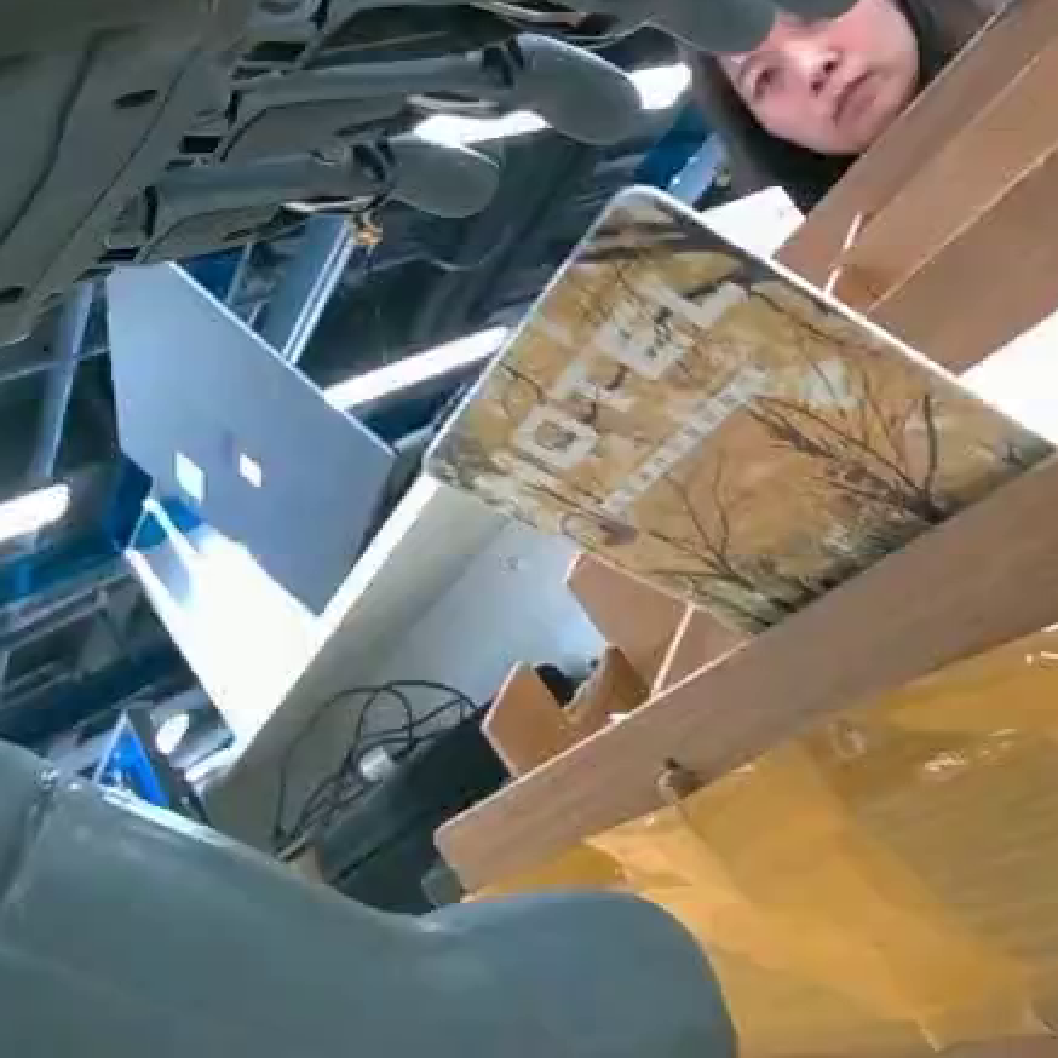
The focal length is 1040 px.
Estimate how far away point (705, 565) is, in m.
0.12
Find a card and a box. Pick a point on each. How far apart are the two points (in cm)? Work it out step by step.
Card: pixel (729, 439), depth: about 10.1 cm
Box: pixel (1042, 548), depth: about 9.3 cm
Difference across the image: about 2.9 cm
Depth difference = 10.1 - 9.3 = 0.8 cm
Distance = sqrt(difference across the image^2 + depth difference^2) = sqrt(2.9^2 + 0.8^2) = 3.0 cm
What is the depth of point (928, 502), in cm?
10.1
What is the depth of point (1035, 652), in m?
0.10
